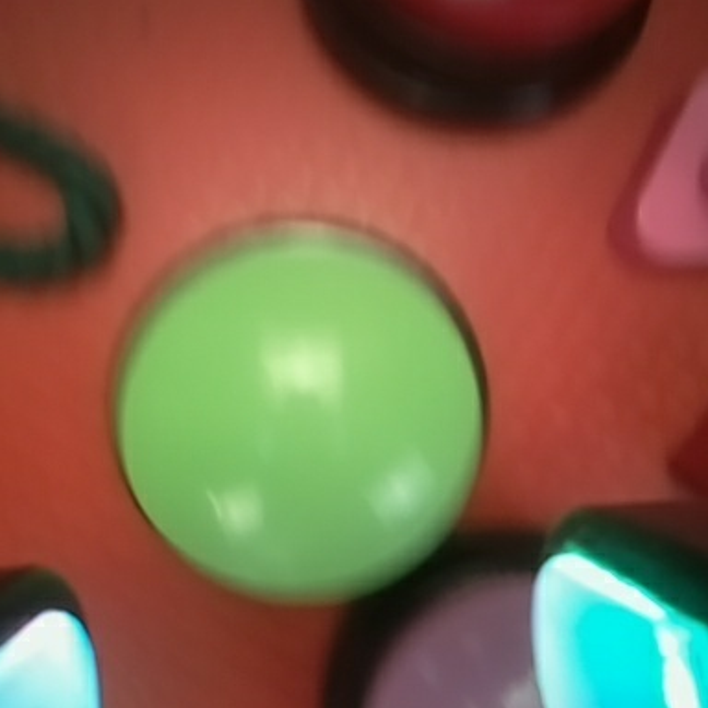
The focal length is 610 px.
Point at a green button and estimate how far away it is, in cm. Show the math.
Location: (299, 399)
Edges: (173, 285), (434, 546)
Size in the image = sqrt((434 - 173)**2 + (546 - 285)**2) = 369 px
Real size ~ 7.3 cm
Depth = focal length * real size / size in the image = 610 * 7.3 / 369 = 12.1 cm
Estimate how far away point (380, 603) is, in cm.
14.1
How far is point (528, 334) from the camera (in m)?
0.152
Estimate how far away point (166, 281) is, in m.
0.150
